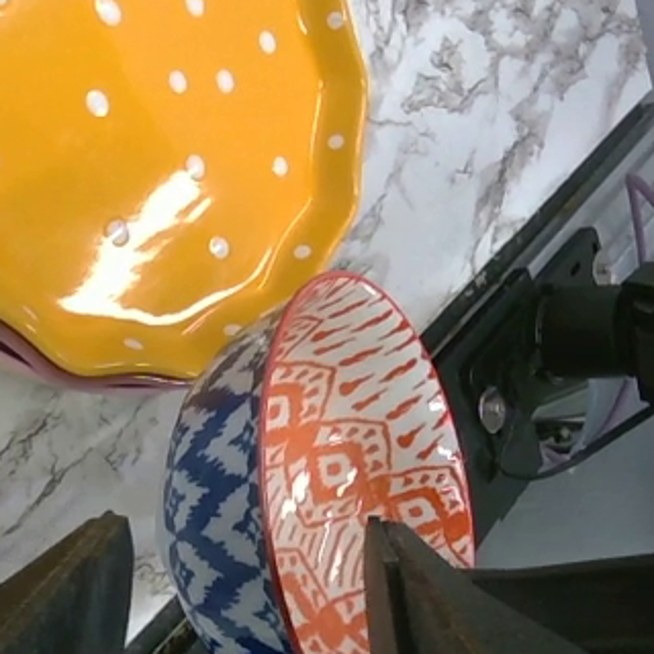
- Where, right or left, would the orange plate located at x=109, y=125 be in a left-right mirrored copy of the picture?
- Right
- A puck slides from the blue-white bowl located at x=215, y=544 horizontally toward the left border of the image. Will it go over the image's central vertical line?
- No
